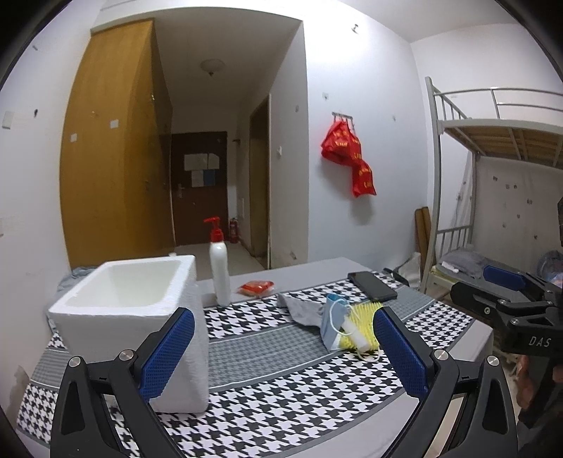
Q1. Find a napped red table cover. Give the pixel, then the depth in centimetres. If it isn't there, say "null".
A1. null

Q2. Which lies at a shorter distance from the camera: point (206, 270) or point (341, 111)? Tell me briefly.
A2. Point (341, 111).

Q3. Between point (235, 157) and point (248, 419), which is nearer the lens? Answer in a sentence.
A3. Point (248, 419) is closest.

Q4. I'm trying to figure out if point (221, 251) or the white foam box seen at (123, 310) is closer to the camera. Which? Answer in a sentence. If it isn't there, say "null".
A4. Pretty sure it's the white foam box seen at (123, 310).

